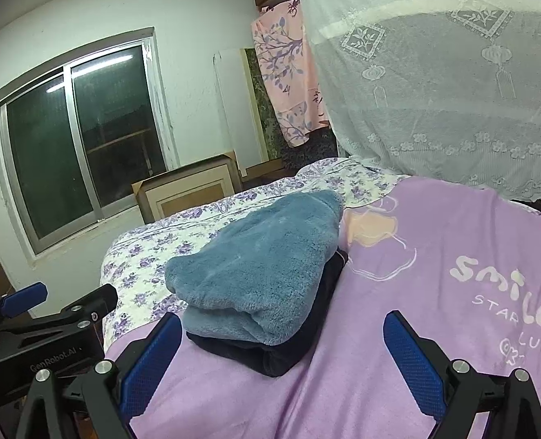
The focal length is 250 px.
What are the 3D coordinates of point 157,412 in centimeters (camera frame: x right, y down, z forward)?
(-13.3, 21.2, 20.0)

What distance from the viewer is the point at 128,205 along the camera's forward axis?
1361mm

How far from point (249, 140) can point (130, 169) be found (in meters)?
0.769

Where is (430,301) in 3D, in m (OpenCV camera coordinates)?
(0.219, 0.108, 0.281)

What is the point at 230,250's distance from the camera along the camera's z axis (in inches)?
11.93

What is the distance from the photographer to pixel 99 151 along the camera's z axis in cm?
122.1

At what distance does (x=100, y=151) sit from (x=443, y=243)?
165.0 centimetres

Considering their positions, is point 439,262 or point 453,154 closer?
point 439,262

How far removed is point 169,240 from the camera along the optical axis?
0.645 m

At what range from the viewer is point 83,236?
3.824 feet

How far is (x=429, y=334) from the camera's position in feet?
0.763

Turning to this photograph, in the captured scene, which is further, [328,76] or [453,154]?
[328,76]

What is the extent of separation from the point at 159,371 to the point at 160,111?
1560 mm

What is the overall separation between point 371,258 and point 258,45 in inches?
59.20

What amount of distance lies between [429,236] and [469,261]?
0.110m

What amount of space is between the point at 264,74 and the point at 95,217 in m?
1.338

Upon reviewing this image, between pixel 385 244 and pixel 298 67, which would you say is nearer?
pixel 385 244

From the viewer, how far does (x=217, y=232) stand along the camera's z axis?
0.648 m

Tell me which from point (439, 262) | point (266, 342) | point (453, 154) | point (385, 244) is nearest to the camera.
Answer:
point (266, 342)

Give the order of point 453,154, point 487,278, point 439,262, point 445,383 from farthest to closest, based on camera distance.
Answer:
point 453,154 > point 439,262 > point 487,278 > point 445,383

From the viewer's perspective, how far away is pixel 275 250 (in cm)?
26.6

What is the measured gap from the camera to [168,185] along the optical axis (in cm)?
135.7

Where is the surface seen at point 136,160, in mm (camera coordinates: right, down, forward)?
(-822, -374, 1360)
